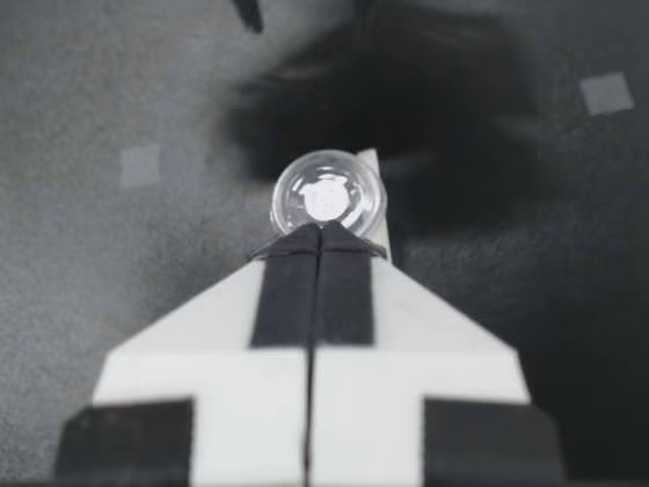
Q1. Is the surface at (590, 353) in front of the surface at (248, 211), as seen from the camera?
A1. Yep

Q2. Tell me how far into the scene the surface at (241, 176) sits, measured from the camera. Report lengths in centimetres. Digits only.
A2. 34.2

Q3. If I'm looking through this camera, how far away is the surface at (93, 285) in centimetres? Digits only.
A3. 33.1

Q4. i need the depth for the surface at (489, 46)
Report lengths in centimetres. Digits only.
A4. 35.1

Q5. At what distance from the camera does the surface at (63, 157) appear in centimetres? Digits only.
A5. 36.1

Q6. For the log: distance between the surface at (590, 353) and the surface at (489, 46) in centimetres? Digits only.
A6. 15.1

Q7. How far away from the viewer does the surface at (356, 50) sit in centimetres? Digits only.
A7. 36.0

